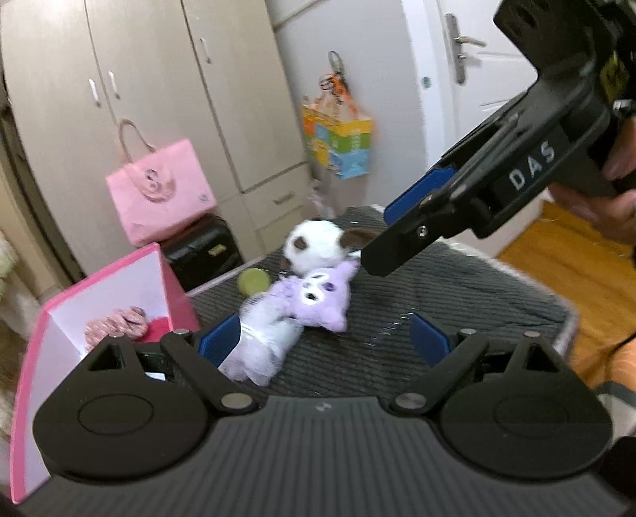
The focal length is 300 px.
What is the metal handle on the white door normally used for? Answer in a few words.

Opening and closing the door

Depth estimate for the purple plush at (318,300), please. Reply in plain English.

The distance between the camera and the purple plush at (318,300) comes out to 300 millimetres.

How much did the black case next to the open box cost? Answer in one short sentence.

The photo doesn't show what the black case cost, so I can't tell.

Say the depth of the white-and-brown plush at (318,243). Reply in plain English.

The range from the camera to the white-and-brown plush at (318,243) is 340 millimetres.

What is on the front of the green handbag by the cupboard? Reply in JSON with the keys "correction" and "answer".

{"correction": "The handbag by the cupboard is pink, not green.", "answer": "a small cartoon-like face design"}

How much is the distance from the green ball at (253,280) to the white-and-brown plush at (318,243)? Reply in plain English.

distance from the green ball at (253,280) to the white-and-brown plush at (318,243) is roughly 94 millimetres

